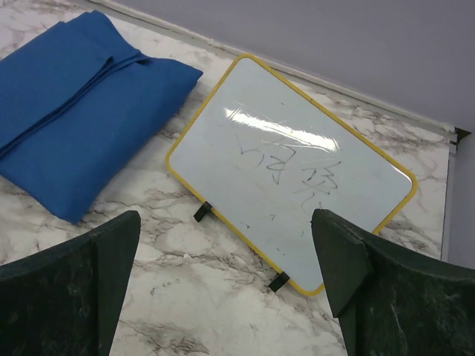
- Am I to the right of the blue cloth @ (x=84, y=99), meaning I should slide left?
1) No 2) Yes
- 2
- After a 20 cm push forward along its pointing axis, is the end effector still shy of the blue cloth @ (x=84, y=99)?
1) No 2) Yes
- 2
